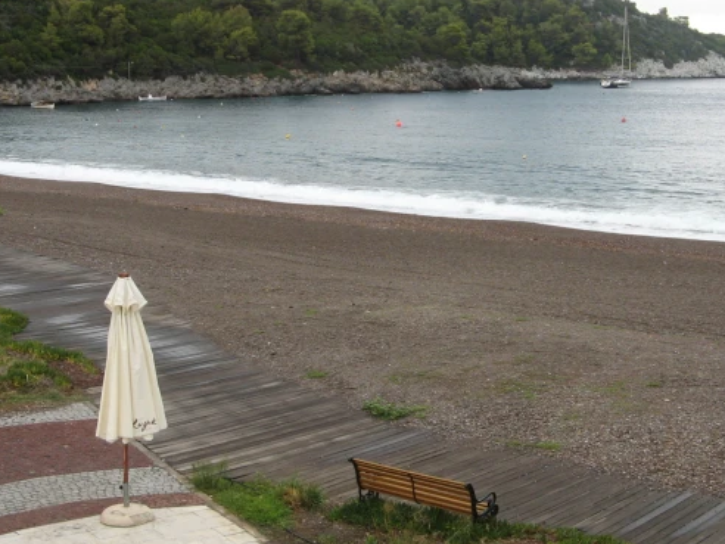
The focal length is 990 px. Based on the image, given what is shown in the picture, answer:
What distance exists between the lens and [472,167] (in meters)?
51.7

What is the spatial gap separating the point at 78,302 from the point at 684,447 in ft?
32.2

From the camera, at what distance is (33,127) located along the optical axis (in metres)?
77.8

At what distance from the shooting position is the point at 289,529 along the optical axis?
767 cm

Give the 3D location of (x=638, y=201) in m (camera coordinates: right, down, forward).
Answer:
(10.70, -2.73, 37.95)

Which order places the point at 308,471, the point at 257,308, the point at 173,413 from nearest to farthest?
the point at 308,471, the point at 173,413, the point at 257,308

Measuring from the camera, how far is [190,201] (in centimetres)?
3574

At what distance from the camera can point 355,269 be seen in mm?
20726

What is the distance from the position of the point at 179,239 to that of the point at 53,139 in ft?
158

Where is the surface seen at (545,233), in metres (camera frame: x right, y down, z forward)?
(5.14, -1.07, 27.60)

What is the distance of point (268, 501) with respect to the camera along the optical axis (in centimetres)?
810

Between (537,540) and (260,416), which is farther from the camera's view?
(260,416)

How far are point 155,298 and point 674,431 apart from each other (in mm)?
9312

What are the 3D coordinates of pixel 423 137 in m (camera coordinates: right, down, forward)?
(4.46, -9.79, 71.97)

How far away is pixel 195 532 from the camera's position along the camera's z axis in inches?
298

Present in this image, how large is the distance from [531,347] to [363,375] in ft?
8.78

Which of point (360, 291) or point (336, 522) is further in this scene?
point (360, 291)

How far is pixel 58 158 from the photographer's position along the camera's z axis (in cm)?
5590

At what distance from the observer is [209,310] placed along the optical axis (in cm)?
1564

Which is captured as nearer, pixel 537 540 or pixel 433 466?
pixel 537 540

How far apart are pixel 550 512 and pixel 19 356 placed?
7.22m

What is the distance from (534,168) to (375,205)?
17439 mm

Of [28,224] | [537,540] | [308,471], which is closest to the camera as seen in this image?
[537,540]
